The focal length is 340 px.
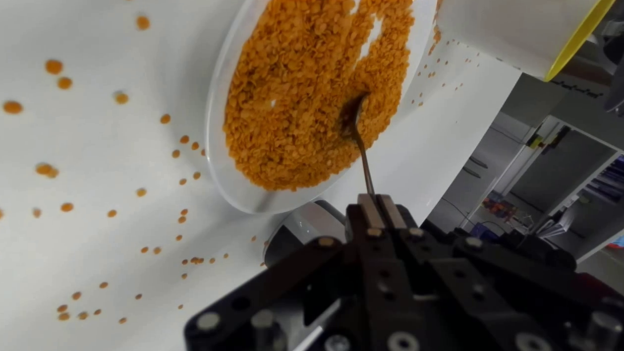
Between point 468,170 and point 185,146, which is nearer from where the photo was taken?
point 185,146

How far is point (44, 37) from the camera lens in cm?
10.2

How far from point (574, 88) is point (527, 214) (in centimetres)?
93.6

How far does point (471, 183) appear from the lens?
243.7 cm

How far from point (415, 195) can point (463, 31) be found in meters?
0.40

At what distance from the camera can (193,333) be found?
80 millimetres

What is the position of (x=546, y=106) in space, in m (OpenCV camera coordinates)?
(1.394, -0.409, 2.035)

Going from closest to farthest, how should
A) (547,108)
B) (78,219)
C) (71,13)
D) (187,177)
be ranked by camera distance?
(71,13), (78,219), (187,177), (547,108)

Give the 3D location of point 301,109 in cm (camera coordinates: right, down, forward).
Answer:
(-0.6, -3.9, 20.1)

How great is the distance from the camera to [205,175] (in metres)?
0.19

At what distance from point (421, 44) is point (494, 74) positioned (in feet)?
1.16

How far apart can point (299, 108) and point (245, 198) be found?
63 millimetres

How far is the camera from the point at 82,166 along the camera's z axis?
5.31 inches

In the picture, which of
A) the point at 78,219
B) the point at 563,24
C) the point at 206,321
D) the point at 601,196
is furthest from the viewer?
the point at 601,196

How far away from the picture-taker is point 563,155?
226.9 cm

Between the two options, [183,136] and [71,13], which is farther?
[183,136]

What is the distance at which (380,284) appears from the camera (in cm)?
9.0

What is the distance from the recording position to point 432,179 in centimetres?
67.1

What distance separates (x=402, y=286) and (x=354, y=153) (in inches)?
7.33

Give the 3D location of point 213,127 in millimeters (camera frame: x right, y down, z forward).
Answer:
(-44, -22, 151)

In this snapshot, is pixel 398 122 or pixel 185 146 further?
pixel 398 122

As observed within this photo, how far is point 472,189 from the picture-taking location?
8.020ft

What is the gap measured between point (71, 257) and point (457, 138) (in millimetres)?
597
